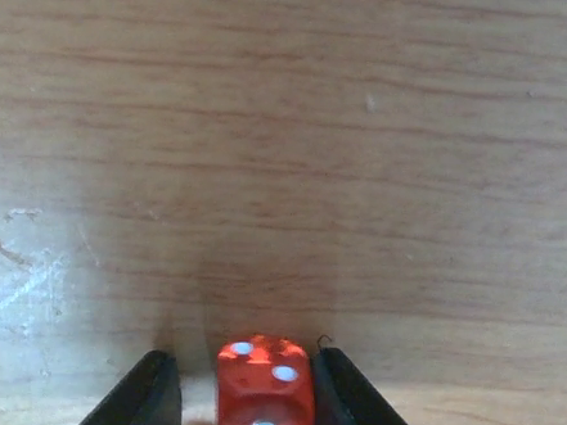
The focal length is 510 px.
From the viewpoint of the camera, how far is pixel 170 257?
86 mm

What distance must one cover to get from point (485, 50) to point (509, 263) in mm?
39

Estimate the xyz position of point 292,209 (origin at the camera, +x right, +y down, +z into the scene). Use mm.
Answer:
(1, 0, 86)

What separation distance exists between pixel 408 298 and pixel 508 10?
0.051 meters

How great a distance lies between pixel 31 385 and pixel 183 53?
0.224 ft

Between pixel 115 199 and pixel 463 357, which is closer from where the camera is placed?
pixel 115 199

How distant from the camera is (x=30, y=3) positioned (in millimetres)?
69

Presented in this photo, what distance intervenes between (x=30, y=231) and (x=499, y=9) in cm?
8.3

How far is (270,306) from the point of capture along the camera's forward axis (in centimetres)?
9.3

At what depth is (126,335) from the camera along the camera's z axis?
0.091m

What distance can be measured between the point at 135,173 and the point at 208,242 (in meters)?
0.017

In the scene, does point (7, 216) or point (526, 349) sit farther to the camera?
point (526, 349)

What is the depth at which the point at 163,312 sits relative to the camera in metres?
0.090

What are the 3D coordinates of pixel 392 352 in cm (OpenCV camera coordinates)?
(2.1, 2.7, 10.0)

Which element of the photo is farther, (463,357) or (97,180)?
(463,357)

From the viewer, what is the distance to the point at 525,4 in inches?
3.11

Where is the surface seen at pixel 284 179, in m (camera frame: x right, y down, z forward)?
(0.000, -0.006, 0.084)

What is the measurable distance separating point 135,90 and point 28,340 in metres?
0.050

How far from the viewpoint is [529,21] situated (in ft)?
0.262

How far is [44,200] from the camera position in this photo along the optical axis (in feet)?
0.262

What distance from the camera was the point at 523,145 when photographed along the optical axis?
0.287 ft
